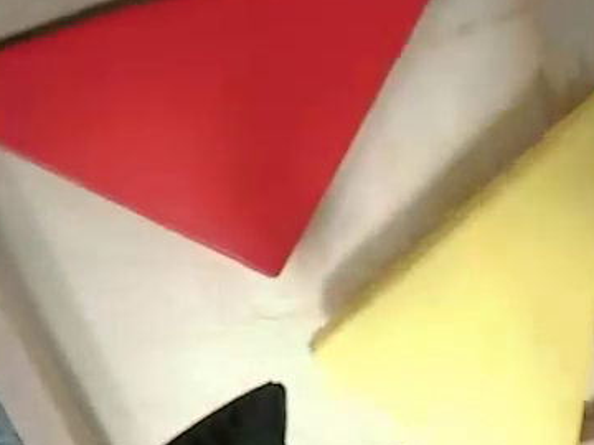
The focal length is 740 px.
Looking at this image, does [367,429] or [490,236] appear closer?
[490,236]

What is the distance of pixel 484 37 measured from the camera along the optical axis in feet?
0.41

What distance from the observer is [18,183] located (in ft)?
0.44

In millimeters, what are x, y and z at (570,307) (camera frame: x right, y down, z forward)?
(49, 15, 131)

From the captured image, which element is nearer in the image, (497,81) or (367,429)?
(497,81)

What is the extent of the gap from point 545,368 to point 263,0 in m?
0.08

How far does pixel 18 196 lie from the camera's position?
136 mm

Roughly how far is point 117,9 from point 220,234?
4.0 centimetres

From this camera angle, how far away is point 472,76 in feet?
0.41

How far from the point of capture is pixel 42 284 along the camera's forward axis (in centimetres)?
14.1

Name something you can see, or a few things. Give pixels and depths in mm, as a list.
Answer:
- yellow triangle (504, 337): 133 mm
- red triangle (208, 121): 125 mm

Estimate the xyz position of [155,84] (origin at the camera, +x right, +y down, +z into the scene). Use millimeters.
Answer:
(-23, -22, 124)

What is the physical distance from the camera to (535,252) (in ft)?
0.42

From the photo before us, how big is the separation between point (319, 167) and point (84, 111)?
0.129ft

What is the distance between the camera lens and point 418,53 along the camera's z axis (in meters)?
0.12

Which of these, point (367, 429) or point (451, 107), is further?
point (367, 429)

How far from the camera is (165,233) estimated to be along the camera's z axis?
5.39 inches
